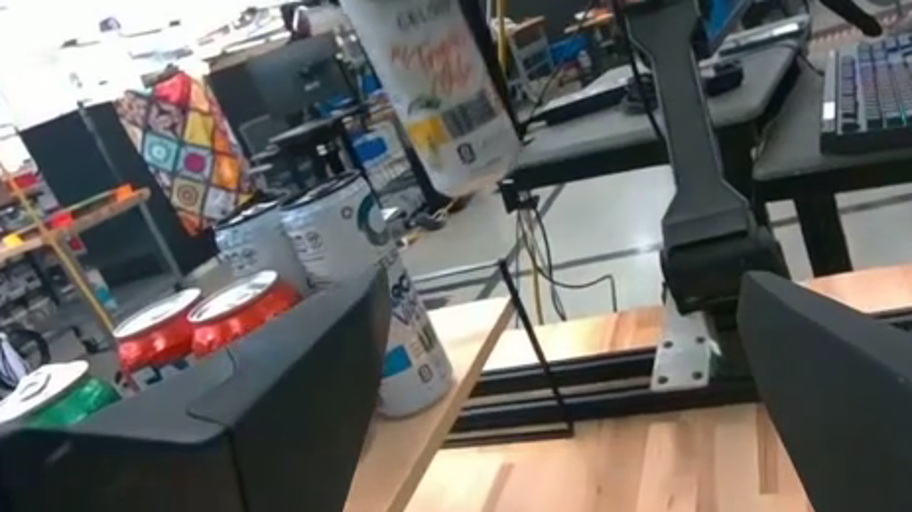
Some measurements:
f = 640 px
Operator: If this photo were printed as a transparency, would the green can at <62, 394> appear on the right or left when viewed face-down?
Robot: right
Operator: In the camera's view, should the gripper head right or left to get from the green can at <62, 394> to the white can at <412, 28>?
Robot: right
